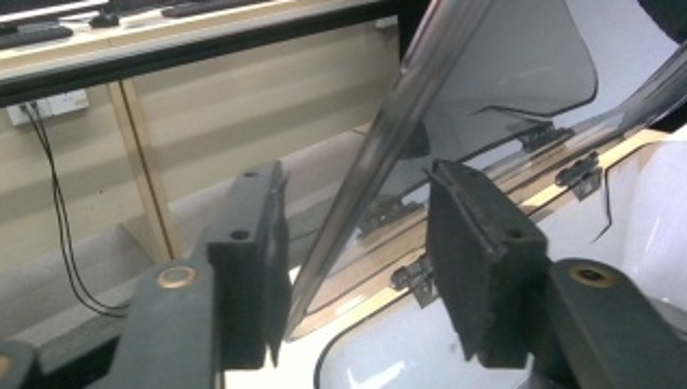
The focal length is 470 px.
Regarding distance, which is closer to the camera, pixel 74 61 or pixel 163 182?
pixel 74 61

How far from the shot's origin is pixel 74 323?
1.305 metres

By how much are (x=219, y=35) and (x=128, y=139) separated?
0.479 meters

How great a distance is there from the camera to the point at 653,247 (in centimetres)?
27.1

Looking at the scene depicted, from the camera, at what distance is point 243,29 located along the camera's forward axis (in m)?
0.940

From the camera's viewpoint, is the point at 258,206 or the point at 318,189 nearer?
the point at 258,206

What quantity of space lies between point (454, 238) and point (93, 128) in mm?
1250

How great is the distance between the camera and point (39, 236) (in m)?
1.136

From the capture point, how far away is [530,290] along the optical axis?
7.3 cm

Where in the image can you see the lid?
(523, 50)

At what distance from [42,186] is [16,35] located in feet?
1.587

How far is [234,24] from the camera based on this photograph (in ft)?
3.271

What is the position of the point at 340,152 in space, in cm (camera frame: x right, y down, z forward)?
(-1.9, -18.6, 205.3)

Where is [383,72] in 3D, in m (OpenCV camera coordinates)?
(0.143, -0.448, 1.712)

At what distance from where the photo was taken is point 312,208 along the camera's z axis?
186.7cm

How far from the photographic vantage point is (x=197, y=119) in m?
1.335

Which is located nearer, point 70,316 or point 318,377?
point 318,377
